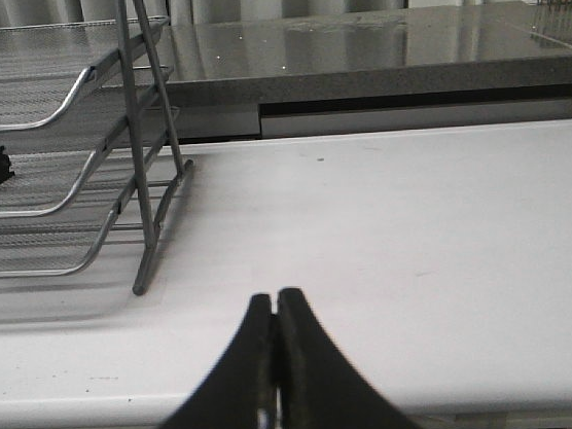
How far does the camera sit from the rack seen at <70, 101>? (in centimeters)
That's 36.3 cm.
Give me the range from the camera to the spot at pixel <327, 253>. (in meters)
The camera is 0.480 m from the spot at pixel <327, 253>.
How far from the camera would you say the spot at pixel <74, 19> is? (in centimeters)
Estimated at 123.7 cm.
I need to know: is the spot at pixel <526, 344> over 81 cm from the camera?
no
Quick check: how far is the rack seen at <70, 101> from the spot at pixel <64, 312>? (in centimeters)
~17.6 cm
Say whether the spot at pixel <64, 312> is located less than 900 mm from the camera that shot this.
yes
